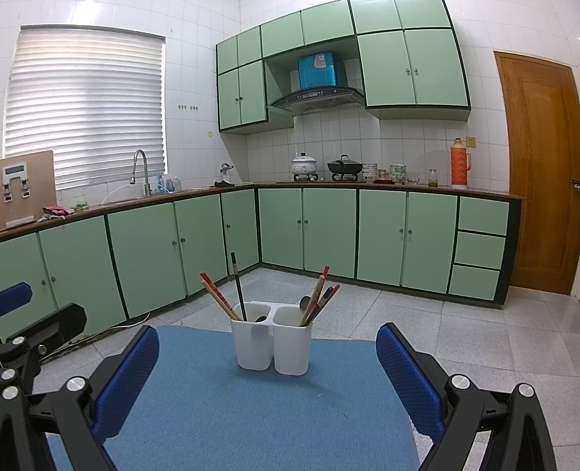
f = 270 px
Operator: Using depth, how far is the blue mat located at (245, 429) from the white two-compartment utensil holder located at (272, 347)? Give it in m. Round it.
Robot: 0.17
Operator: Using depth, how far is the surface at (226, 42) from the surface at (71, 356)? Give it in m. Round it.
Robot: 3.11
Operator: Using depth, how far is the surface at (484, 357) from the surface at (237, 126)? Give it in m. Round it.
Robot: 2.74
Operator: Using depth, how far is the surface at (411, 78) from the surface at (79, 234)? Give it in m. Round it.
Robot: 2.36
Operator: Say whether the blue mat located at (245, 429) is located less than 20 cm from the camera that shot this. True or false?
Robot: False.
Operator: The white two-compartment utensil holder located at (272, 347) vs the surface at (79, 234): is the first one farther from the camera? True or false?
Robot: False.
